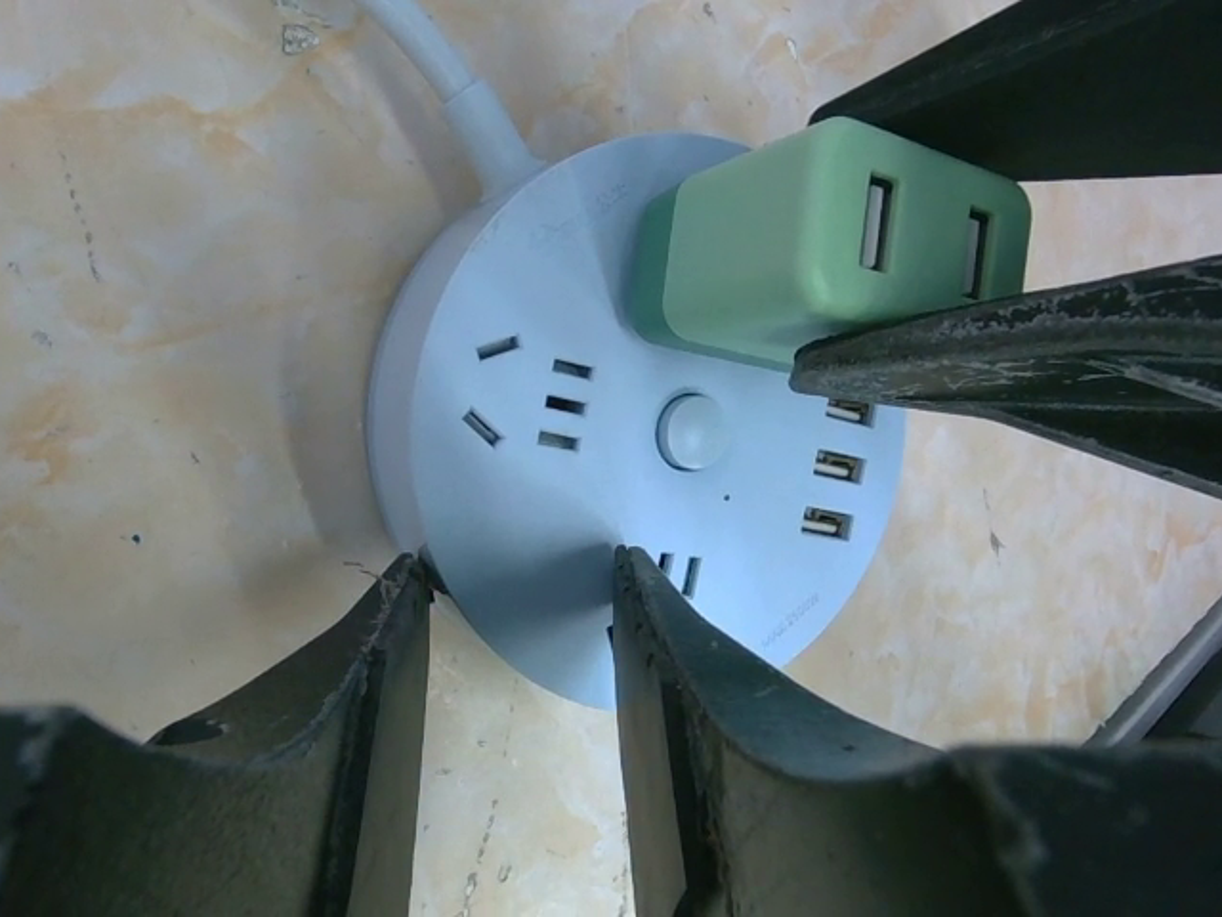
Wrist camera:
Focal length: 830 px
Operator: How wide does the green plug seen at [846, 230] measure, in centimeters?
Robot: My estimate is 2.6 centimeters.
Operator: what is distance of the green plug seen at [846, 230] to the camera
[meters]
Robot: Somewhere near 0.104 meters.
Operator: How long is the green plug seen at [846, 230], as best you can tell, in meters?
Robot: That's around 0.060 meters.
